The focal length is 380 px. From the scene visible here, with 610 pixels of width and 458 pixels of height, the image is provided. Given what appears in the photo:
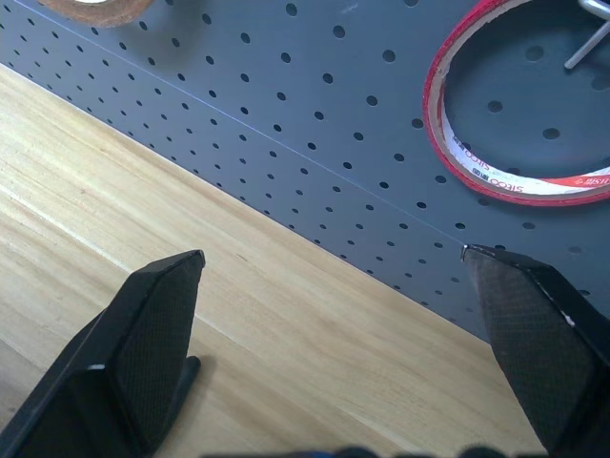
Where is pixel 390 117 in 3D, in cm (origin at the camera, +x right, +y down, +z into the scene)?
(4.7, -5.8, 19.4)

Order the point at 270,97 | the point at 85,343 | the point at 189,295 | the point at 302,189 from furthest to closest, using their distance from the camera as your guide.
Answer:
the point at 302,189 > the point at 270,97 > the point at 189,295 > the point at 85,343

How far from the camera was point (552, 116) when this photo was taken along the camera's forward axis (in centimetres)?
15.4

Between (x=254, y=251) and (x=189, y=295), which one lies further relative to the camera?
(x=254, y=251)

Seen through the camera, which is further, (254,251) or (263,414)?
(254,251)

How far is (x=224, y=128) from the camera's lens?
272 millimetres

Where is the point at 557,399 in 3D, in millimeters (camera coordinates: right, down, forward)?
(47, 31, 68)

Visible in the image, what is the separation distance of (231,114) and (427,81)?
0.461 ft

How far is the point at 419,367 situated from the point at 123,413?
0.241 meters

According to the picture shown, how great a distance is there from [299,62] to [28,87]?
31.4cm

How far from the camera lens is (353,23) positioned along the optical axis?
166 mm

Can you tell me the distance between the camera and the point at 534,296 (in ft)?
0.243

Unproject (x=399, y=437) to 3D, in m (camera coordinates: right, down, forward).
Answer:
(0.064, 0.133, 0.239)

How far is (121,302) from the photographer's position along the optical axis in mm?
71

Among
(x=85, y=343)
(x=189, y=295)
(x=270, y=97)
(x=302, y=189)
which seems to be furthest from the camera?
(x=302, y=189)

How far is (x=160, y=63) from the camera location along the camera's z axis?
9.92 inches

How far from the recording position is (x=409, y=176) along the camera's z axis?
0.218m

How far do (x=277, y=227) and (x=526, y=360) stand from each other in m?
0.248

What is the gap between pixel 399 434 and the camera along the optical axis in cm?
23.9

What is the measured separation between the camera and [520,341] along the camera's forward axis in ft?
0.260

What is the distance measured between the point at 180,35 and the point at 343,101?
0.108m

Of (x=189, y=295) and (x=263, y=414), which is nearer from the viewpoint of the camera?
(x=189, y=295)

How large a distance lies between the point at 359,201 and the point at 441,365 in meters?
0.132
